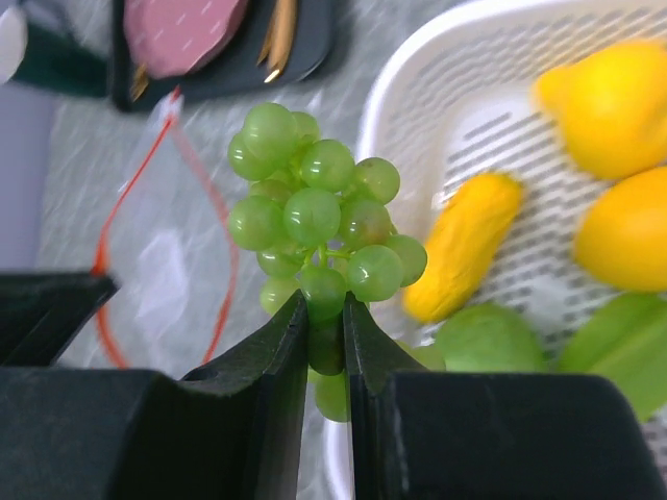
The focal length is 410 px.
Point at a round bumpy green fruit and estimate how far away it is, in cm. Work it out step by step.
Position in the image: (373, 268)
Edges: (347, 273), (402, 273)
Apparent size = 402 − 347 = 55 px
Real size ≈ 1.7 cm
Depth = focal length × real size ÷ apparent size = 410 × 1.7 ÷ 55 = 12.7 cm
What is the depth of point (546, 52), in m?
0.254
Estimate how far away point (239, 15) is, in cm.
42.4
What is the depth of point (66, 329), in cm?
24.9
